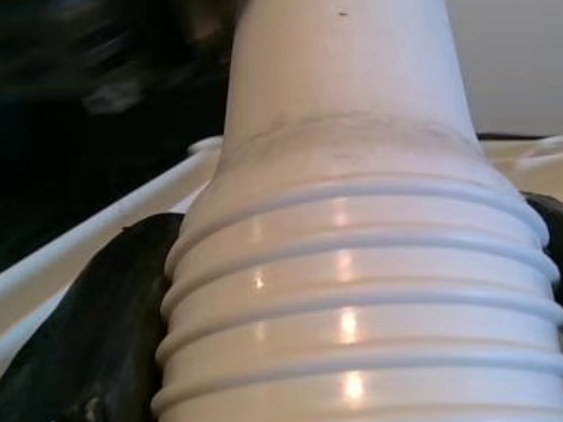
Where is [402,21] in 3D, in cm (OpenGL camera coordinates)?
(1.6, 2.5, -7.6)

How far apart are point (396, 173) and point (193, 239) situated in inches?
0.94

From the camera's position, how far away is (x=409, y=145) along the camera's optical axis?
6.3 cm

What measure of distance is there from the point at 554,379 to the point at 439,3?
53mm

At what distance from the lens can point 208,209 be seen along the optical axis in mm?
67

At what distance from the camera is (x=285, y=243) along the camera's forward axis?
0.06 meters

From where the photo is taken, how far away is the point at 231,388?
5.9 cm

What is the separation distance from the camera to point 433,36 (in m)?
0.08

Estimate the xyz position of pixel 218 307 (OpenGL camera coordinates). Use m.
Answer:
(-0.006, -0.010, -0.062)

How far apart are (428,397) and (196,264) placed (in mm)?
28

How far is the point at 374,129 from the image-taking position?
0.211ft

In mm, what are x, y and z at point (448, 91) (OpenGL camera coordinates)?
(21, 15, -74)

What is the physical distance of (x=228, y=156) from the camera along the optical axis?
0.07 m

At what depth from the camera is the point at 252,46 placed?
3.12 inches

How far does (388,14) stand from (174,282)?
43mm

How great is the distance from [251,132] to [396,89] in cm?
1.8

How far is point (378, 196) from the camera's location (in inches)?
2.37
